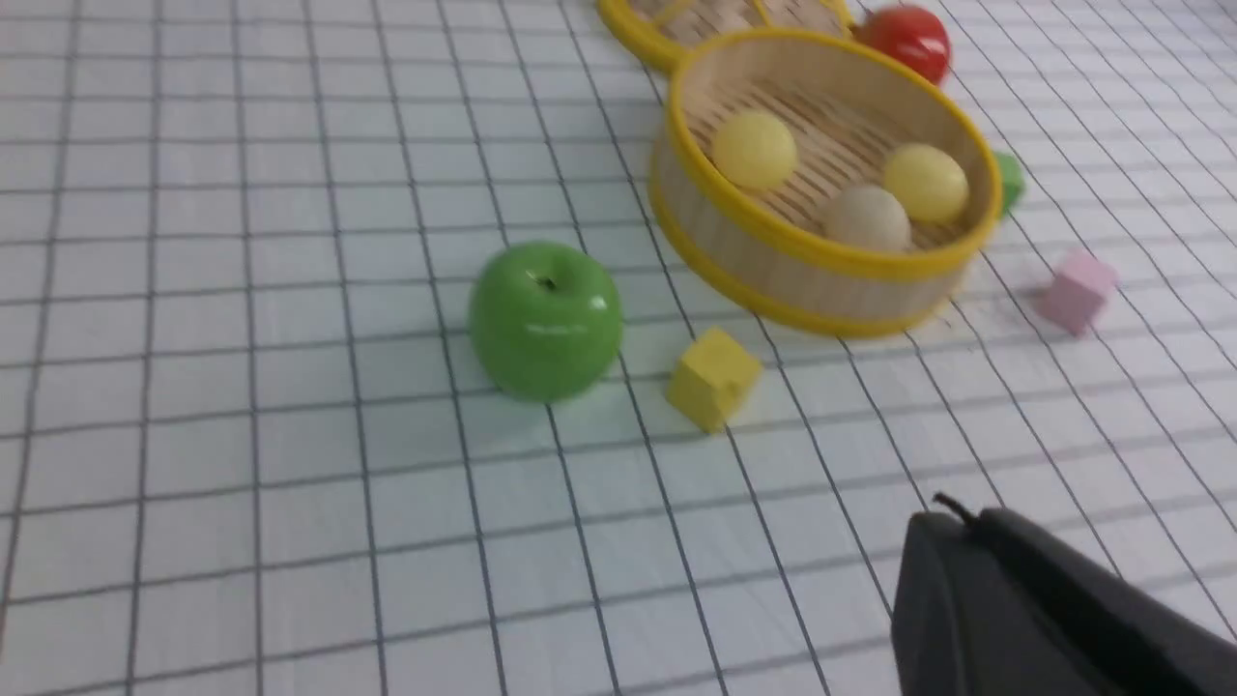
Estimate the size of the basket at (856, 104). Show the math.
Physical size ≈ 20.9 cm
Edges: (668, 108), (969, 259)
Size in the image = √((969 − 668)² + (259 − 108)²) = 337 px
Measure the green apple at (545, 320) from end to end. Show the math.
Physical size ≈ 8.3 cm
Edges: (534, 242), (557, 399)
Size in the image = √((557 − 534)² + (399 − 242)²) = 159 px
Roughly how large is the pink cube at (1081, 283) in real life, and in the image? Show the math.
Physical size ≈ 5.3 cm
Edges: (1058, 324), (1096, 259)
Size in the image = √((1096 − 1058)² + (324 − 259)²) = 75 px
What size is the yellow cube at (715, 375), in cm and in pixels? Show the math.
Physical size ≈ 5.0 cm
Edges: (683, 413), (741, 345)
Size in the image = √((741 − 683)² + (413 − 345)²) = 89 px
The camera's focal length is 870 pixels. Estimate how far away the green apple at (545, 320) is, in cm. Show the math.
Distance from the camera = focal length × physical size ÷ size in the image = 870 × 8.3 ÷ 159 = 45.4 cm
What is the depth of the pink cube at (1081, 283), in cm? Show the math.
Distance from the camera = focal length × physical size ÷ size in the image = 870 × 5.3 ÷ 75 = 61.5 cm
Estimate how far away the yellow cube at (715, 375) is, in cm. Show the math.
Distance from the camera = focal length × physical size ÷ size in the image = 870 × 5.0 ÷ 89 = 48.9 cm
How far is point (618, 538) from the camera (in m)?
0.438
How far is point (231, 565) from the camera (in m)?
0.389
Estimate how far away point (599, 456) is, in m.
0.466
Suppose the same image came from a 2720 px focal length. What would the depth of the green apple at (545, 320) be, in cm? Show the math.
Distance from the camera = focal length × physical size ÷ size in the image = 2720 × 8.3 ÷ 159 = 142.0 cm
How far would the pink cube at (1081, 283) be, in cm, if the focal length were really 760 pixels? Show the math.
Distance from the camera = focal length × physical size ÷ size in the image = 760 × 5.3 ÷ 75 = 53.7 cm
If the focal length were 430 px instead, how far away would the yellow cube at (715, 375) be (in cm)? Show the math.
Distance from the camera = focal length × physical size ÷ size in the image = 430 × 5.0 ÷ 89 = 24.2 cm
